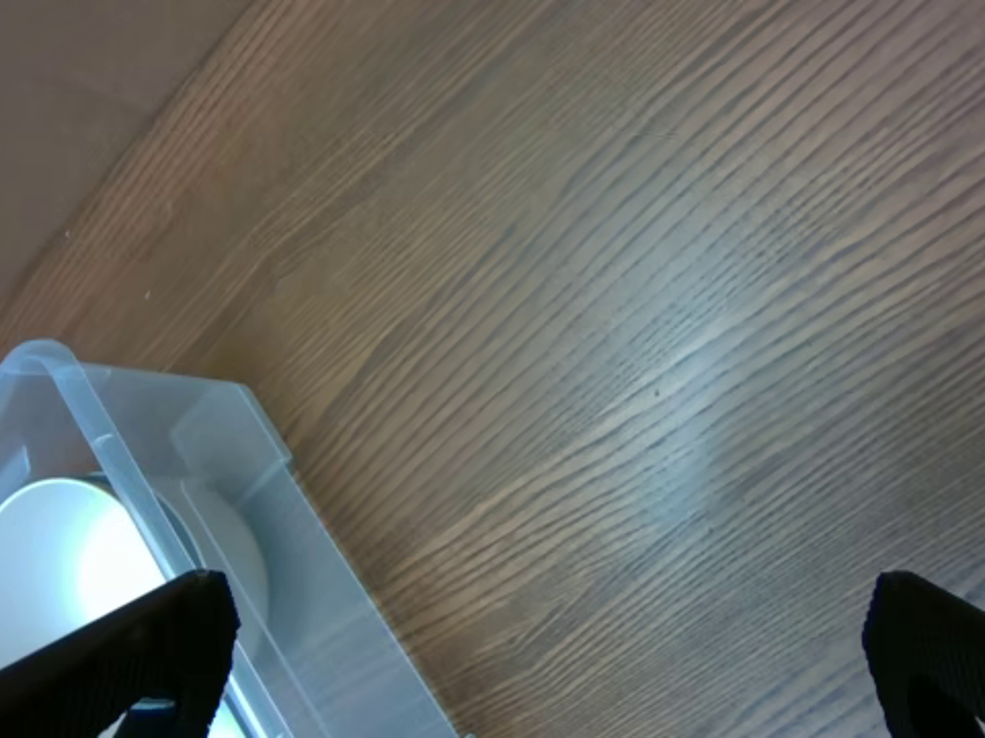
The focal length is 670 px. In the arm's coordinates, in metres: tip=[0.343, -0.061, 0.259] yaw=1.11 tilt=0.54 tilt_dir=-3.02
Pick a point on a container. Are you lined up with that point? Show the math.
Container: at (138, 439)
Where the gripper would land: (705, 441)
Error right in the picture ~ -0.268 m
Error up in the picture ~ 0.001 m
Picture right, in the arm's axes = (cos(yaw), sin(yaw)) = (cos(1.11), sin(1.11)) = (0.445, 0.896)
Picture up, in the arm's axes = (-sin(yaw), cos(yaw)) = (-0.896, 0.445)
Move = error right * picture right + error up * picture up = -0.268 * (0.445, 0.896) + 0.001 * (-0.896, 0.445) = (-0.120, -0.240) m
Target = tip + move = (0.343, -0.061) + (-0.120, -0.240) = (0.223, -0.301) m
Length of the move = sqrt((-0.120)**2 + (-0.240)**2) = 0.268 m
Lined up (within 0.02 m)? 0.268 >= 0.02, so no
